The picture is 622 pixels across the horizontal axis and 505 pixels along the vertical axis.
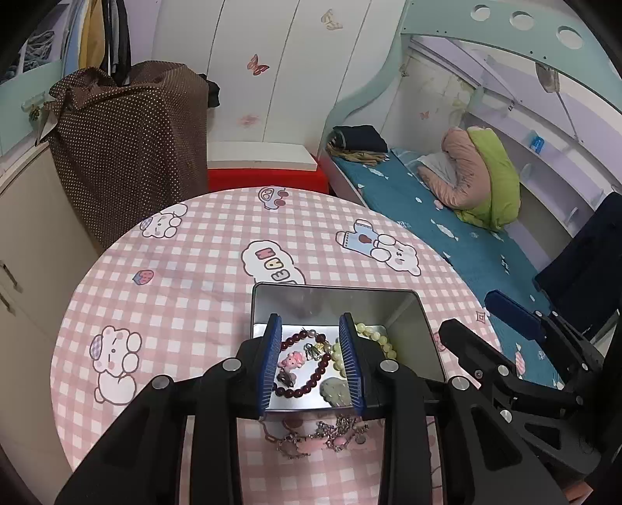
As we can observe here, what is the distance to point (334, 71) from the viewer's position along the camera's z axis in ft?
3.64

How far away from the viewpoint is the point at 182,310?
21.2 centimetres

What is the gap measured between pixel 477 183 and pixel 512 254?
52.0 cm

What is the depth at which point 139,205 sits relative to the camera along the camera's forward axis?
0.62 meters

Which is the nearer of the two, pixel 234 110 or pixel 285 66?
pixel 285 66

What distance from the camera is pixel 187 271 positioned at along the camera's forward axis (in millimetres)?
246

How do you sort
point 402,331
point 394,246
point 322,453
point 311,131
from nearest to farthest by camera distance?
1. point 322,453
2. point 402,331
3. point 394,246
4. point 311,131

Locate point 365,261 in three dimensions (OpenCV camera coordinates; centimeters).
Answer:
(7.2, 0.1, 32.2)

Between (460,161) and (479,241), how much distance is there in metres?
0.49

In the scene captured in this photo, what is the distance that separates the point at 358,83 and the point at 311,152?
1.918ft

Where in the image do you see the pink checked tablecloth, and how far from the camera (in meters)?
[187, 295], 0.225 meters

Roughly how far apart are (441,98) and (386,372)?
2.02 m

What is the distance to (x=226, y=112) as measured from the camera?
1.15 m

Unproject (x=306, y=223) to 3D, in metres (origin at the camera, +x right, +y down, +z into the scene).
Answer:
(-0.009, -0.055, 0.350)

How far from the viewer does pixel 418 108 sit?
1.38m

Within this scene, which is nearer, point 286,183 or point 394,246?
point 394,246

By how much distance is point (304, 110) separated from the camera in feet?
4.20

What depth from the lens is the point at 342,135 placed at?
1.24 m
